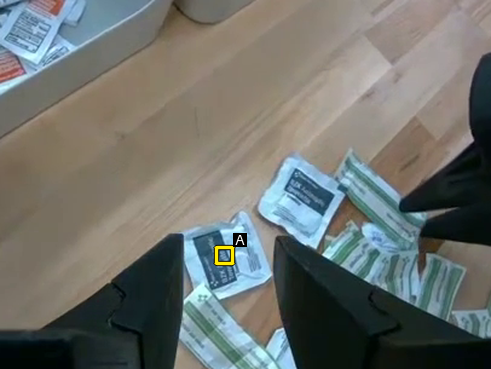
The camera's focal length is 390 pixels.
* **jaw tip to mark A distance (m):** 0.155
